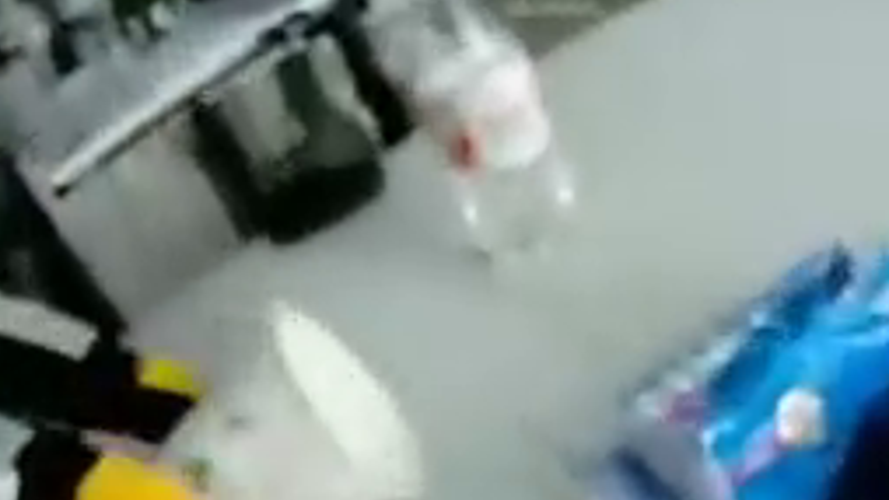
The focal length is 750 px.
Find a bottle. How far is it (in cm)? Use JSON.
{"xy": [470, 75], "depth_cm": 33.0}
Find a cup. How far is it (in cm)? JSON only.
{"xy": [299, 445], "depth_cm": 20.0}
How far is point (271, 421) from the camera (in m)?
0.201
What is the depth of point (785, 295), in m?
0.267
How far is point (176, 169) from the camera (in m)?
1.630
